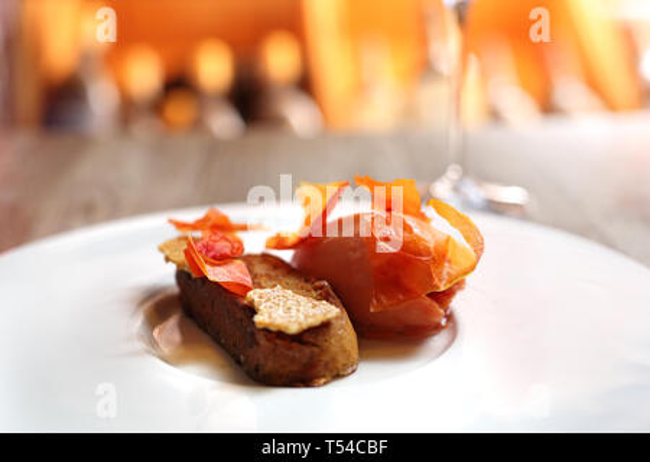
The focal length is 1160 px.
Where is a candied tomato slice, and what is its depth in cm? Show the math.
Pixel: (314, 214)
Edge pixels: (280, 249), (337, 182)
Size in the image = √((337 − 280)² + (249 − 182)²) = 88 px
Actual size ≈ 3.6 cm
Depth = focal length × actual size / size in the image = 1160 × 3.6 / 88 = 47.5 cm
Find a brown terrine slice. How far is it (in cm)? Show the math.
Pixel: (267, 344)
Edge pixels: (176, 282), (356, 365)
Size in the image = √((356 − 176)² + (365 − 282)²) = 198 px
Actual size ≈ 7.2 cm
Depth = focal length × actual size / size in the image = 1160 × 7.2 / 198 = 42.2 cm
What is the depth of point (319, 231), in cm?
47.7
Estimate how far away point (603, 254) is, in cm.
48.8
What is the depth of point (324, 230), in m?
0.477
